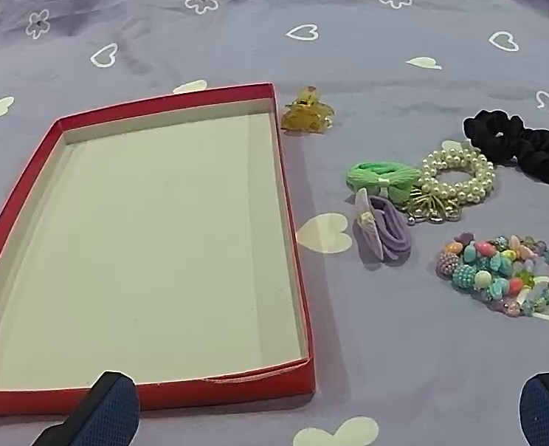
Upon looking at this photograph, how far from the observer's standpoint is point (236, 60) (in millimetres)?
477

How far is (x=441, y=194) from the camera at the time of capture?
0.962 ft

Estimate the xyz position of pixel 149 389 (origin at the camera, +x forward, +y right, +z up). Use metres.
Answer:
(0.185, -0.056, -0.071)

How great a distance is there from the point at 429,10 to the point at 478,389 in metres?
0.488

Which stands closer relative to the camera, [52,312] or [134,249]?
[52,312]

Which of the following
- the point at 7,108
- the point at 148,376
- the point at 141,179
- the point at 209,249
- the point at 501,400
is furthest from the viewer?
the point at 7,108

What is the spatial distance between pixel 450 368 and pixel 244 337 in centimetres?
10.5

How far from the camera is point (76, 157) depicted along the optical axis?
0.389 meters

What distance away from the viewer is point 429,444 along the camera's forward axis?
159 mm

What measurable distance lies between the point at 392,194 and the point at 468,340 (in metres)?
0.117

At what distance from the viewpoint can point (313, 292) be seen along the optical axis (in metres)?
0.247

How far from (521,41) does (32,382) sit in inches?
23.57

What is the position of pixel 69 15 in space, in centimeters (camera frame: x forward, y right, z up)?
(52.5, -28.2, 27.8)

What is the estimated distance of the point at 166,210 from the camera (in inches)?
12.58

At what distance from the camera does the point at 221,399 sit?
19.0 centimetres

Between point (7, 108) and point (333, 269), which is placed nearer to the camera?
point (333, 269)

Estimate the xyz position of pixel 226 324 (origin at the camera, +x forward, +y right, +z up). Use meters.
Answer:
(0.240, -0.026, -0.054)

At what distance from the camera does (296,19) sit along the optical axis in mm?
507

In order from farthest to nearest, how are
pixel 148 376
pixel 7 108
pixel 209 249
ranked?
pixel 7 108 > pixel 209 249 > pixel 148 376

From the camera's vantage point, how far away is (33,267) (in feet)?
0.949

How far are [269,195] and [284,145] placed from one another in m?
0.067

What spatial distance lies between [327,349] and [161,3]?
1.602 feet

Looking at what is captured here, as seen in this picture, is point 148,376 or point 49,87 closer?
point 148,376
